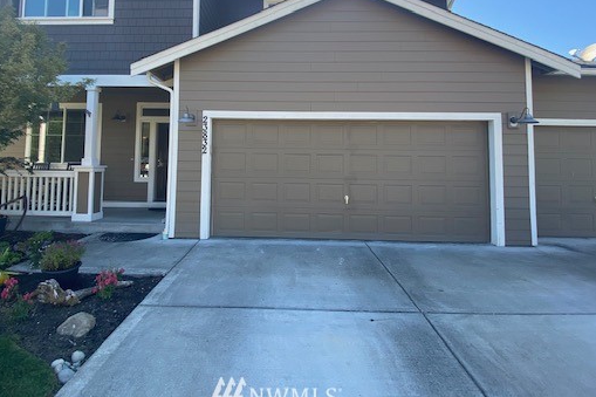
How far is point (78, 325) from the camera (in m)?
3.303
